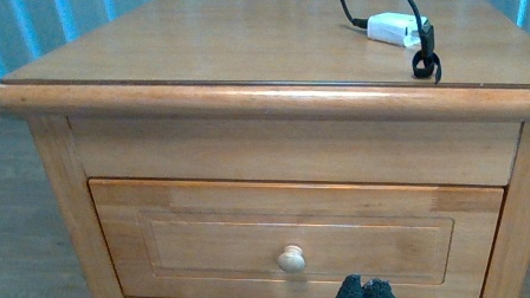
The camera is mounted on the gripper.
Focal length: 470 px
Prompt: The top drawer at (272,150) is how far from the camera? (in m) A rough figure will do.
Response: around 0.39 meters

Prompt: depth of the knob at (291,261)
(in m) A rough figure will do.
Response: around 0.43 meters

